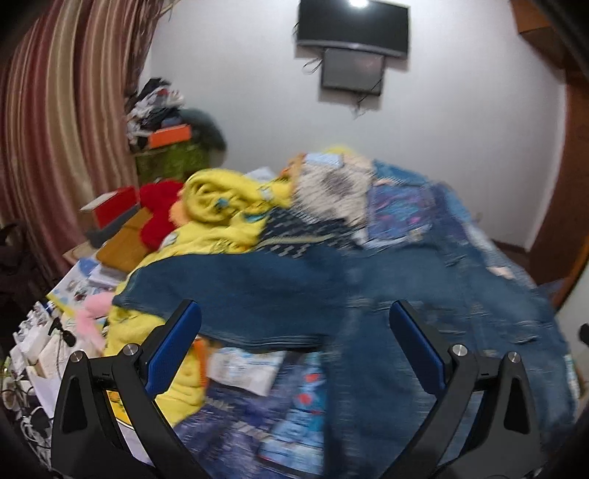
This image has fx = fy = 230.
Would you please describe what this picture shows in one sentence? A cluttered room is seen past black gripper fingers with blue pads, with a big heap of clothes and fabrics in the middle, assorted items piled on the left, striped curtains, and a dark screen mounted on a pale wall.
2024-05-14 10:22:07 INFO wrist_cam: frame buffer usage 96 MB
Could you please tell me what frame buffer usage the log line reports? 96 MB
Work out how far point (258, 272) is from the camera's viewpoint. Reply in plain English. The depth is 36.1 cm.
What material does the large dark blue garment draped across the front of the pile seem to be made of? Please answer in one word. Denim
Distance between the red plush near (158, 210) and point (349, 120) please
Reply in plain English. 132.5 cm
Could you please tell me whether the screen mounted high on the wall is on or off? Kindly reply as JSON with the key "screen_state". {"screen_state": "off"}
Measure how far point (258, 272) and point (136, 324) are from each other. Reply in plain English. Around 21.9 cm, point to point.
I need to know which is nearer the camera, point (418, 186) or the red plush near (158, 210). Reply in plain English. The red plush near (158, 210) is closest.
